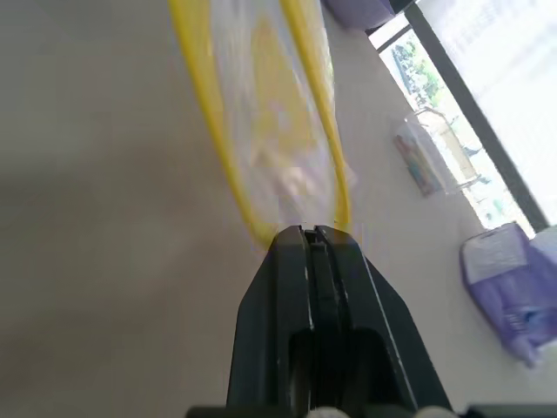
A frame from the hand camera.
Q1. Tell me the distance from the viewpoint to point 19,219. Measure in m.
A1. 0.090m

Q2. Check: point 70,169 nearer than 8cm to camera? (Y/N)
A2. N

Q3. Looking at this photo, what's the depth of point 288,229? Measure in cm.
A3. 9.0cm

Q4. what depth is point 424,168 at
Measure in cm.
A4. 39.1cm

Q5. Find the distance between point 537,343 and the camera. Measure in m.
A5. 0.340m

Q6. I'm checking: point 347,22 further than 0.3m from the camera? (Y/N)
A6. Y

